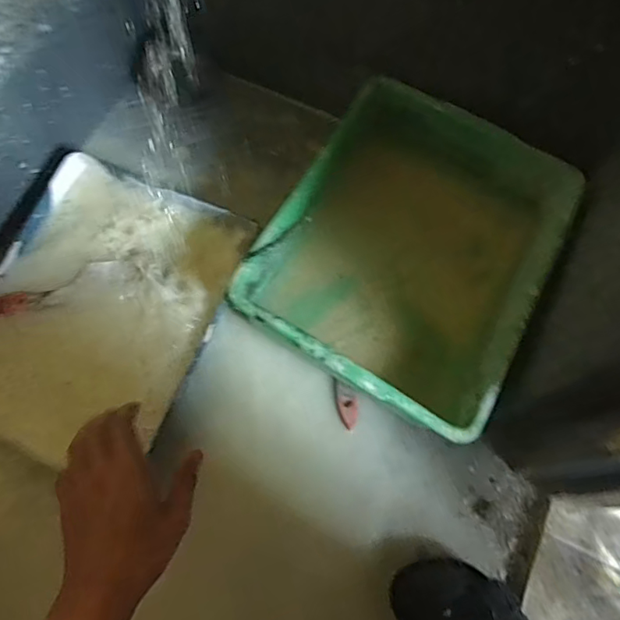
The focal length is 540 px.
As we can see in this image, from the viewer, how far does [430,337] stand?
713 millimetres

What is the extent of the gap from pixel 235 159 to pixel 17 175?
29.7 centimetres

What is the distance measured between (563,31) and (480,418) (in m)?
0.430

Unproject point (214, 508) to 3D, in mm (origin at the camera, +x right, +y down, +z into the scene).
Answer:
(-117, 241, 663)

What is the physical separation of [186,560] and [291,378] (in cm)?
24.7

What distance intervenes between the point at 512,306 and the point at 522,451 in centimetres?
16.9

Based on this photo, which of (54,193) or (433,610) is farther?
(54,193)

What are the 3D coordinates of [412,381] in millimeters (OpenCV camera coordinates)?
(132, 92, 710)

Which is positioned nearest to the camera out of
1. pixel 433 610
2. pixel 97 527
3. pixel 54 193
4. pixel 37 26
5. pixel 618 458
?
pixel 97 527

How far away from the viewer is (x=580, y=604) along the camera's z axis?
61.5 centimetres

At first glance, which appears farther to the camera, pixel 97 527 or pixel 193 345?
pixel 193 345

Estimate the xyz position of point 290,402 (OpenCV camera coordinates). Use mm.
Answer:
(-25, 115, 682)

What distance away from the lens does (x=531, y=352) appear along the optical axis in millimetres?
581

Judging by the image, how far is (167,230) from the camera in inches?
27.67

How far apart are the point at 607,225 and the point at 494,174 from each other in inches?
7.90

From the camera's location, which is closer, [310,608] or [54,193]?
[310,608]

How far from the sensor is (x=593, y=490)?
0.569 metres

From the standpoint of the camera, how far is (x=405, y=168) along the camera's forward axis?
2.528ft

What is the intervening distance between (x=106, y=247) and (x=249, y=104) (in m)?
0.321

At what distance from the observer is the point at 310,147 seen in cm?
84.1

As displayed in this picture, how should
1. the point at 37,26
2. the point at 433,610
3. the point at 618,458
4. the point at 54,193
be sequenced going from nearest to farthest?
the point at 618,458
the point at 433,610
the point at 37,26
the point at 54,193

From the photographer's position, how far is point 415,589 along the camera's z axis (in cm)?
57.9

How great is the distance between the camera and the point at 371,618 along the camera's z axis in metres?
0.616
